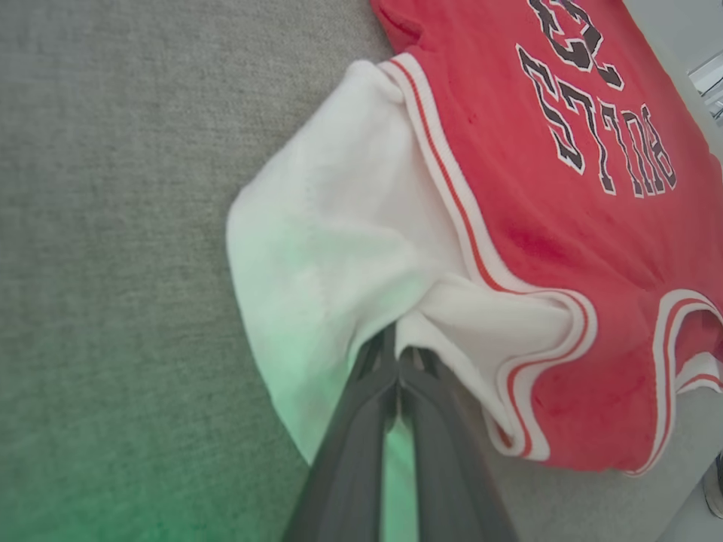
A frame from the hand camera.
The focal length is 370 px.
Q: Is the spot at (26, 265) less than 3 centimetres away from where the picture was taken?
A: no
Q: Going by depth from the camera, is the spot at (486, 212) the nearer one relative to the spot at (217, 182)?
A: no
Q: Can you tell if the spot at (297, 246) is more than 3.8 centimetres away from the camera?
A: yes
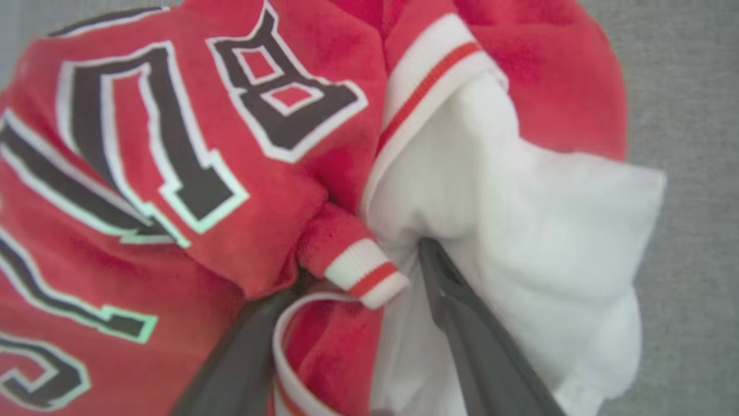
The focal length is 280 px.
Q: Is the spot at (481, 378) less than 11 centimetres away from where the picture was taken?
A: yes
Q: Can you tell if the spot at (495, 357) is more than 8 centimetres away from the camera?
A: no
